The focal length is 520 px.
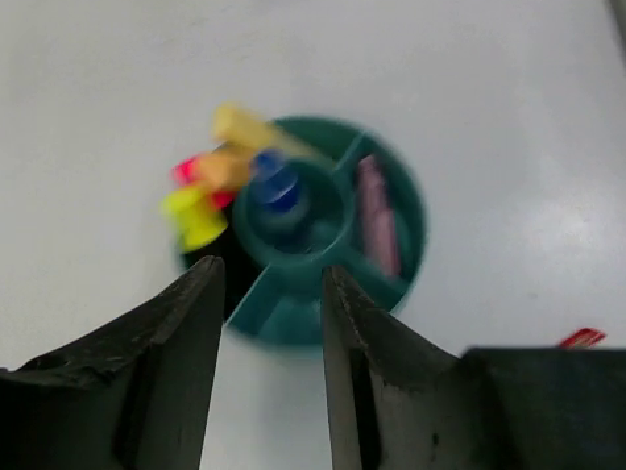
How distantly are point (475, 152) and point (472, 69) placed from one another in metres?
0.08

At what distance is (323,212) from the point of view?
294 mm

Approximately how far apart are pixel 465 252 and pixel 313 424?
16.4 cm

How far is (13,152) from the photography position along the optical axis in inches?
17.60

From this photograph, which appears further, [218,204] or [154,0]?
[154,0]

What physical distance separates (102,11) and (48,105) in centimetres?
11.6

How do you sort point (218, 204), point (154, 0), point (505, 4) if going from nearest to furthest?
point (218, 204)
point (505, 4)
point (154, 0)

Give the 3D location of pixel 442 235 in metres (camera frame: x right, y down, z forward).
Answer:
(0.096, 0.000, 0.393)

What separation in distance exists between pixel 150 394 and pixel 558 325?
345 mm

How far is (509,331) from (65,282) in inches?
13.15

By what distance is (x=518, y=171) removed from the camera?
0.41m

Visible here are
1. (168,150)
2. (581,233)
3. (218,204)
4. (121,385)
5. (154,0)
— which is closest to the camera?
(121,385)

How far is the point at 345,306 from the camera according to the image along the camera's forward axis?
0.356 ft

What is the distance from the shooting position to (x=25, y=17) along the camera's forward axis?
1.654 feet

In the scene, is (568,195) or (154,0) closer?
(568,195)

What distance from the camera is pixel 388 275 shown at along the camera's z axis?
313 mm

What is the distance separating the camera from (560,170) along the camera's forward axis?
405 millimetres

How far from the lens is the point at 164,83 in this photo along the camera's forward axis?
461 mm

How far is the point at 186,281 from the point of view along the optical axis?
0.412 feet

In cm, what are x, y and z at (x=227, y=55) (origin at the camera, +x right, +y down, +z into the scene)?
(-7.9, -16.5, 46.7)

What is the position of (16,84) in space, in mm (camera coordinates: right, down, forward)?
(-283, -144, 474)

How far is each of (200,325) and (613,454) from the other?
100 millimetres

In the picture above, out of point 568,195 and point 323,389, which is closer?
point 323,389
